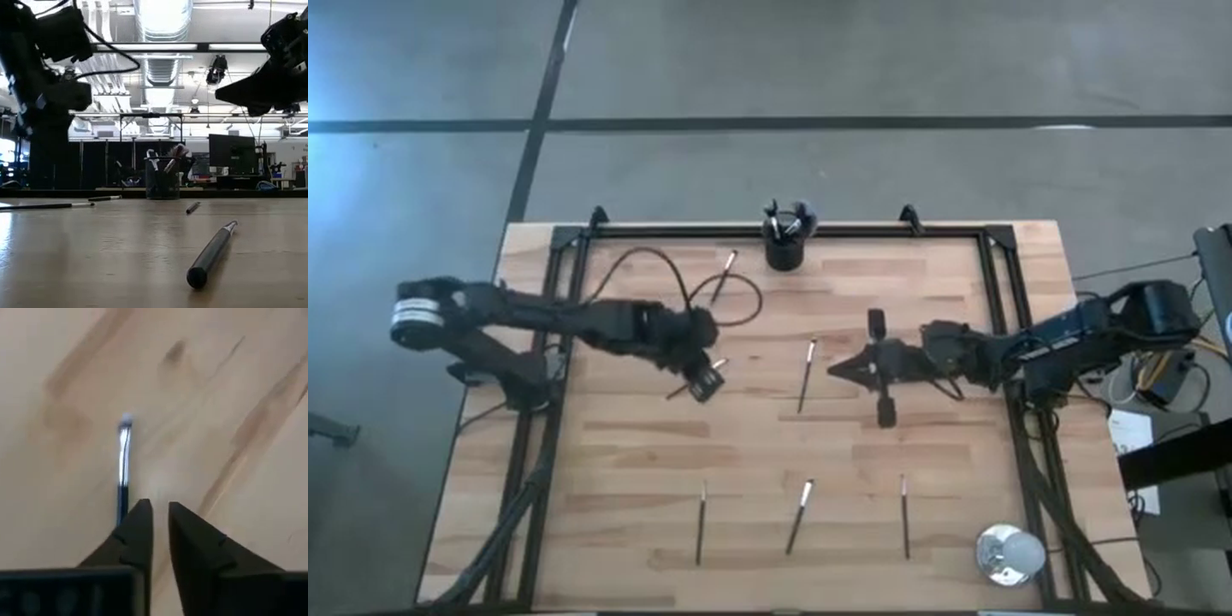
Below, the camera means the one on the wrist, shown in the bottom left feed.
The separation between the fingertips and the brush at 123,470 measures fifty-eight millimetres.
